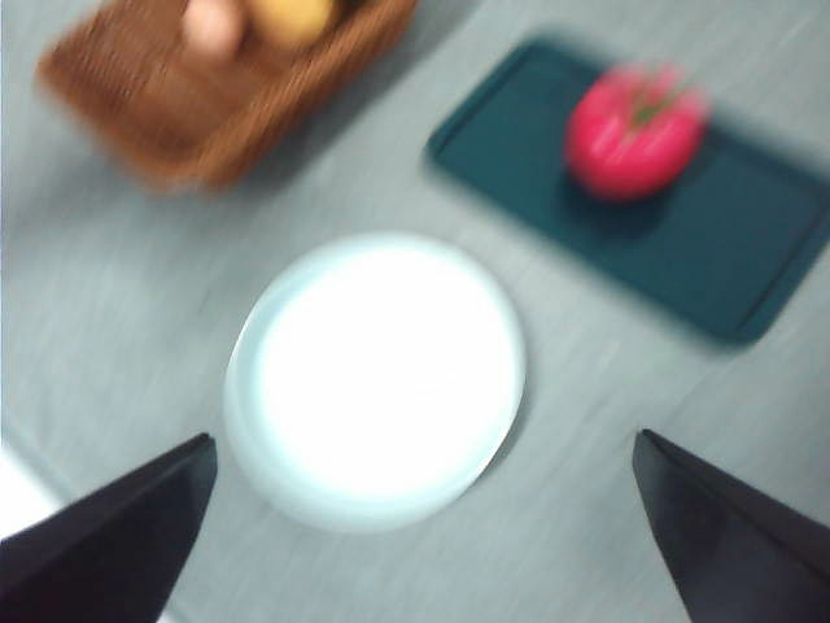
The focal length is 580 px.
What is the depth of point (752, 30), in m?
0.453
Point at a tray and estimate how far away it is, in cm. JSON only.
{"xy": [741, 219], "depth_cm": 39.4}
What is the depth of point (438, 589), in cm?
33.4
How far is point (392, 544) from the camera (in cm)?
34.5
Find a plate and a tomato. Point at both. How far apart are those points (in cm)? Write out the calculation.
Plate: pixel (378, 378), depth ≈ 38.1 cm
Tomato: pixel (633, 129), depth ≈ 36.2 cm
Difference across the image ≈ 22.3 cm
Depth difference = 38.1 − 36.2 = 1.9 cm
Distance = √(difference across the image² + depth difference²) = √(22.3² + 1.9²) = 22.4 cm
